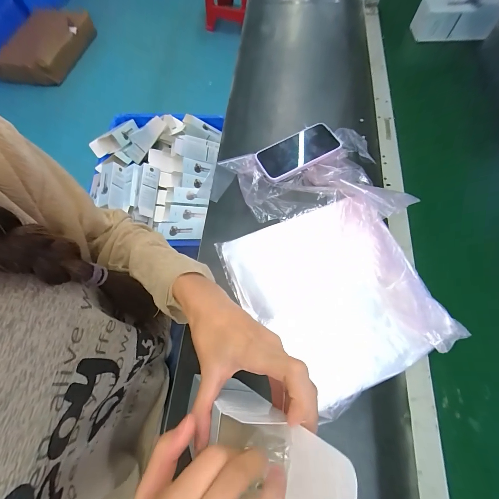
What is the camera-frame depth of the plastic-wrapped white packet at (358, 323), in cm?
38.3
